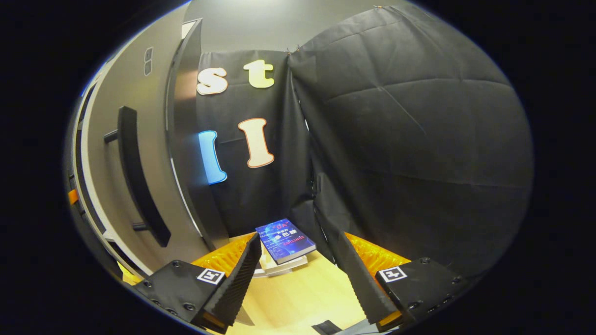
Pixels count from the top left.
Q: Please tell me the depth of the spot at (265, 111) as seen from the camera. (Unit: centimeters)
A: about 85.4 centimeters
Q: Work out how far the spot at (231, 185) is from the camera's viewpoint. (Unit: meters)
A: about 0.762 meters
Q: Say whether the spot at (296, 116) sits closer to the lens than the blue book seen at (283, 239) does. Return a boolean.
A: false
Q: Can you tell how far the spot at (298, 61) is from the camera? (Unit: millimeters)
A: about 806 millimeters
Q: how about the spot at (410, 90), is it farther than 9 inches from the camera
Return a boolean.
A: true
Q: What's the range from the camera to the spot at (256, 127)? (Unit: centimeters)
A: about 82.9 centimeters
